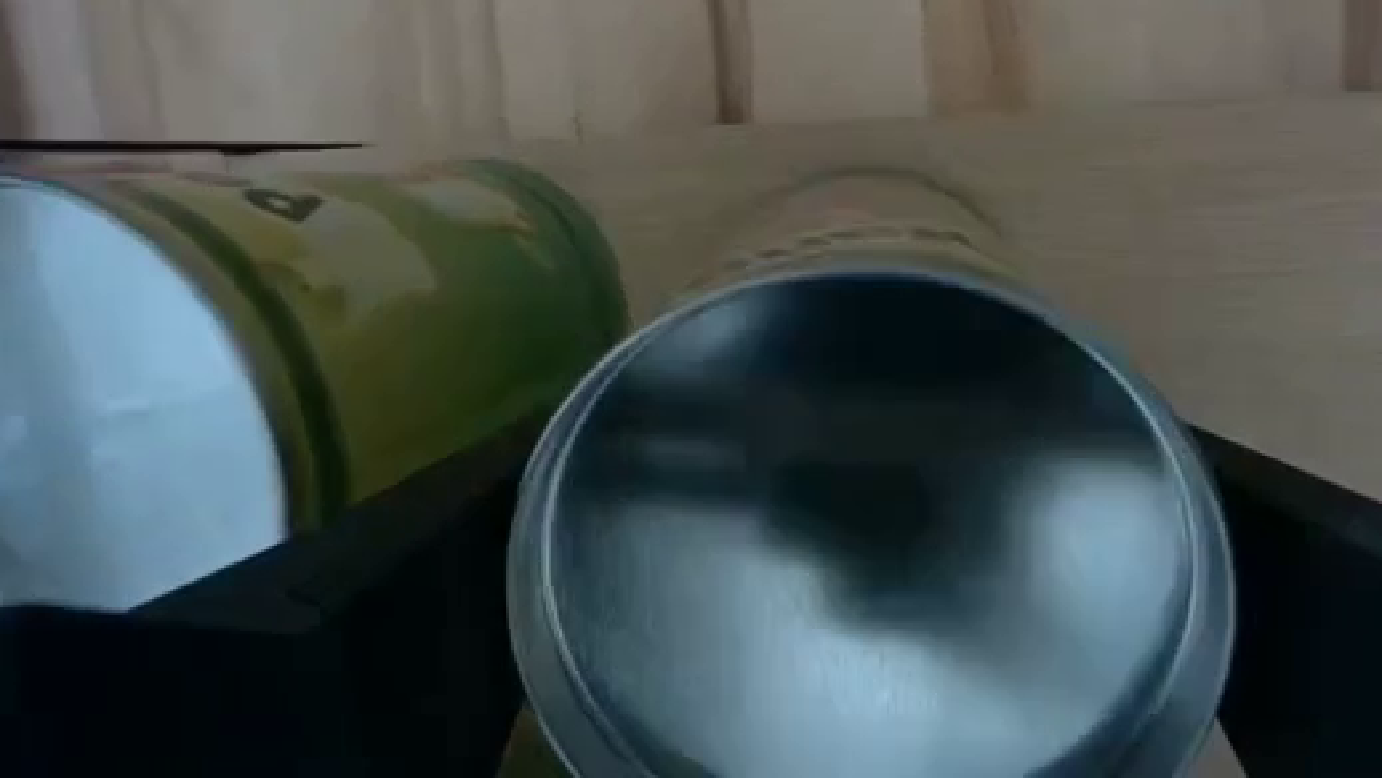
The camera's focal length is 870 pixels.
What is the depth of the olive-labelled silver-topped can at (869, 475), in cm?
7.9
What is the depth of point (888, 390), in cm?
7.8
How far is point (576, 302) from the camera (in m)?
0.168
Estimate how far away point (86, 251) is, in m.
0.096
